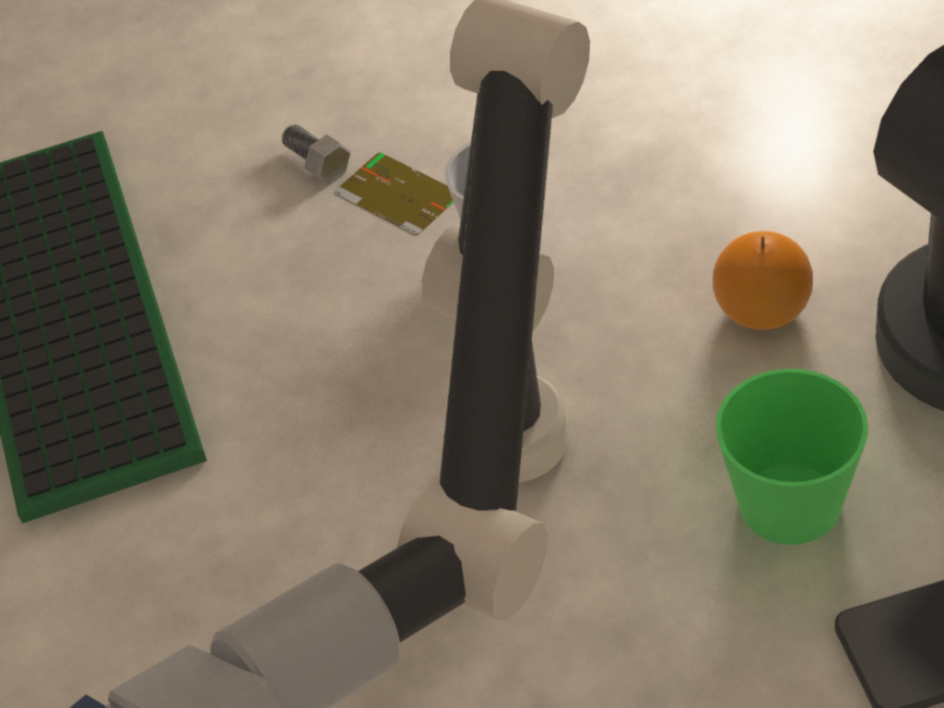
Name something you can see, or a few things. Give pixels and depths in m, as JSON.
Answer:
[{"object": "bolt", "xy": [317, 152], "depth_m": 1.413}, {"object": "card", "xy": [396, 193], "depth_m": 1.417}]

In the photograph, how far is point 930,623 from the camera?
3.631ft

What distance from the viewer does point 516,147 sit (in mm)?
1025

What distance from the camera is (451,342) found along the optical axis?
1311mm

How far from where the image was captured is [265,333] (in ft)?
4.390

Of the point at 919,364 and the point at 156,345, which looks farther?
the point at 156,345

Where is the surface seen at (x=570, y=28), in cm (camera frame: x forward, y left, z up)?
(103.6, -5.5, 18.2)

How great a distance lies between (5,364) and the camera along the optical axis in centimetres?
132.5

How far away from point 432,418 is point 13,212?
15.73 inches

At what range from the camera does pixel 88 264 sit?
1382 millimetres

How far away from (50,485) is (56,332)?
13.8 cm

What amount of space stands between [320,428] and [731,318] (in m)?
0.292

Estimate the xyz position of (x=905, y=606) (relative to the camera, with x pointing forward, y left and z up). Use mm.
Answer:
(1117, -261, -152)

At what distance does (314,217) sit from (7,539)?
343 mm

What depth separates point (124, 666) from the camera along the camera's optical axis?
1164mm

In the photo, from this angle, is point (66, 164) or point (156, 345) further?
point (66, 164)

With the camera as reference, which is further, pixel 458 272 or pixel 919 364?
pixel 919 364

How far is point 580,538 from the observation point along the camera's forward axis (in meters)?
1.187
